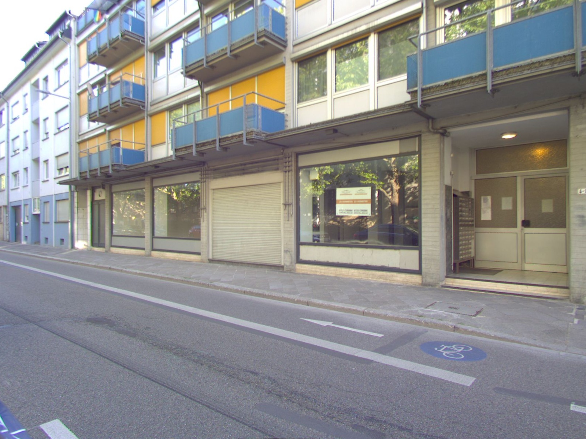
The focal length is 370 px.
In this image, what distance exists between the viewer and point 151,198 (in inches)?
609

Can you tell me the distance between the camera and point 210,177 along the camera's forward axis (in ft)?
41.6

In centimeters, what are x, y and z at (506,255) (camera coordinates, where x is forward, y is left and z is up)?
(934, -530, -88)

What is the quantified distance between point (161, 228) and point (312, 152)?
8.84 meters

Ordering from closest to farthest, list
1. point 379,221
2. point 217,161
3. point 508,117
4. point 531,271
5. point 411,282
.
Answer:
1. point 508,117
2. point 411,282
3. point 531,271
4. point 217,161
5. point 379,221

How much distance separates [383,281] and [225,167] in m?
6.43

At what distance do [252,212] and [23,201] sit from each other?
25.6 m

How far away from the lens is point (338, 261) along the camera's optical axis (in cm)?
962

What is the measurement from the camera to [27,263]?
15240mm

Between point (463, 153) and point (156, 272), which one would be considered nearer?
point (463, 153)

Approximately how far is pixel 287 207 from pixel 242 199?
6.82 ft

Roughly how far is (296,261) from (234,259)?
2.70 meters

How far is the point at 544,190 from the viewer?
8.84 metres

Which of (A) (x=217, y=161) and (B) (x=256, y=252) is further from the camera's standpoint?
(A) (x=217, y=161)

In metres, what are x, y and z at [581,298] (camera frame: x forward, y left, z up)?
(6.45, -4.91, -1.32)

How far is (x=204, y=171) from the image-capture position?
13.0 m

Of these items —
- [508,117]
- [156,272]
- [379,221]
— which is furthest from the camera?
[379,221]

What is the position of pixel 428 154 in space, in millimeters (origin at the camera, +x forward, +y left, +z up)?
(8040, -2922, 1362)

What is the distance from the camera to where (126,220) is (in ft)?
61.4

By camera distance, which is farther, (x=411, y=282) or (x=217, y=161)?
(x=217, y=161)

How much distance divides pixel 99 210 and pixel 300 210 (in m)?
13.4

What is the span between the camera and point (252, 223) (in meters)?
11.6

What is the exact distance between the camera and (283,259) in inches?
424
